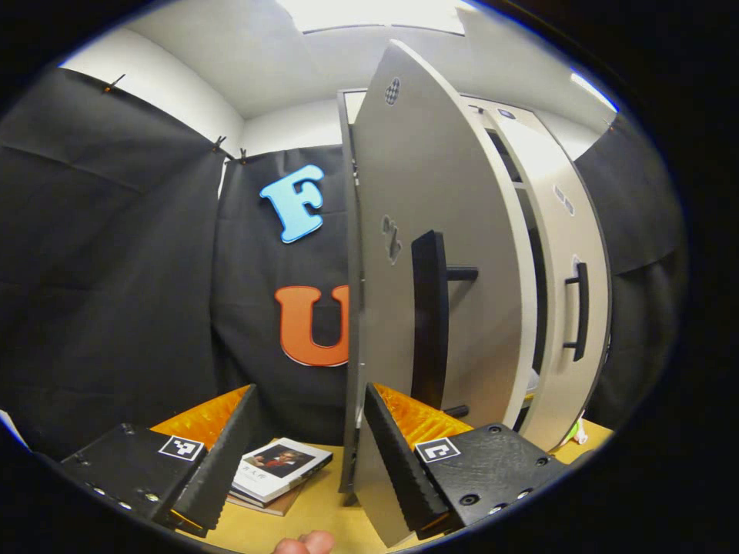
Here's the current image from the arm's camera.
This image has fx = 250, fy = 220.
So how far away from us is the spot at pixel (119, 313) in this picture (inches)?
13.5 inches
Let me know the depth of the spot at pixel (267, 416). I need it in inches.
24.8 inches
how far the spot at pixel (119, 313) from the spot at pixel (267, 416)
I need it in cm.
57.4 centimeters
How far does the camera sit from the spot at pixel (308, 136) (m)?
1.068 meters
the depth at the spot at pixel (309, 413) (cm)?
61.9 centimeters
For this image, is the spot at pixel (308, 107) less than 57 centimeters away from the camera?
no
